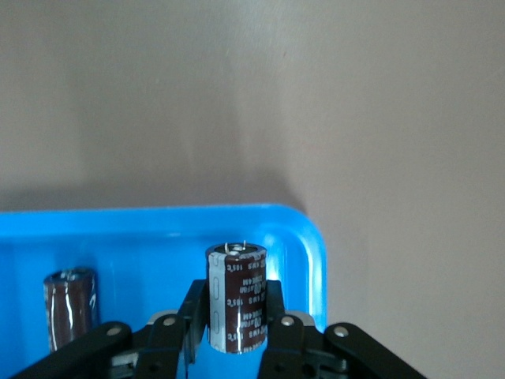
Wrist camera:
Let me know the length of the upright electrolytic capacitor. No need to be exact.
Answer:
~5 centimeters
Estimate depth: the upright electrolytic capacitor. No need to be exact.
Answer:
~13 centimeters
More than 1 centimeter wide: is that true of the upright electrolytic capacitor? (yes/no)
Answer:
yes
